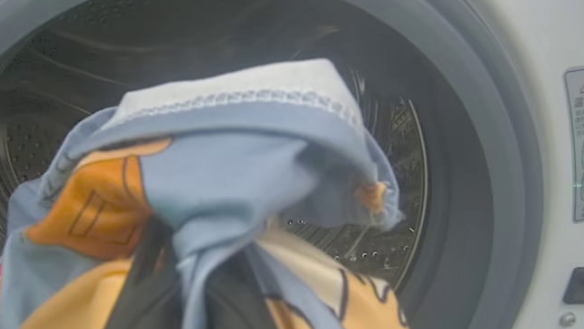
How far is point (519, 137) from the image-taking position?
23.0cm

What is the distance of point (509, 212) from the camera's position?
240mm

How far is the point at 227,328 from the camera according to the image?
0.232 feet

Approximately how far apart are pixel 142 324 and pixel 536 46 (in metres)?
0.212

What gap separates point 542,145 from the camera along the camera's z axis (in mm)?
237

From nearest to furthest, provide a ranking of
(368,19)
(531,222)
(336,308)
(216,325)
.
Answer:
1. (216,325)
2. (336,308)
3. (368,19)
4. (531,222)

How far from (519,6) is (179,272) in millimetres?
194

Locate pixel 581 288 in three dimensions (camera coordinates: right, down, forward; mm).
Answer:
(155, 68, 272)

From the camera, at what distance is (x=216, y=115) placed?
0.089 metres

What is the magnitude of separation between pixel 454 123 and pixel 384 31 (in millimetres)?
60

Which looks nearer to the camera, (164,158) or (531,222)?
(164,158)

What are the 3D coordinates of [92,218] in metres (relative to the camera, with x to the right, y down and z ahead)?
(-0.044, 0.012, 0.093)

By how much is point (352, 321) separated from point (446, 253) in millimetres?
187

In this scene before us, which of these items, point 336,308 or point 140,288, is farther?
point 336,308

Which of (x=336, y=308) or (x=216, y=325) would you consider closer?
(x=216, y=325)

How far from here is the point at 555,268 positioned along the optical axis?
0.867 feet

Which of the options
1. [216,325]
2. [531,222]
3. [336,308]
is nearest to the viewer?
[216,325]

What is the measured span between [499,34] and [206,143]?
16.9 cm

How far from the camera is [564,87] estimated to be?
0.750ft

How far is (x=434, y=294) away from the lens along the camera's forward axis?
0.281m

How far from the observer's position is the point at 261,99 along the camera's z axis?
9.3 centimetres

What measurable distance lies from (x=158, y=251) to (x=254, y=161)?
25 millimetres

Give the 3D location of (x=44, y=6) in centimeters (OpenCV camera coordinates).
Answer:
(-9.3, -6.0, 15.6)
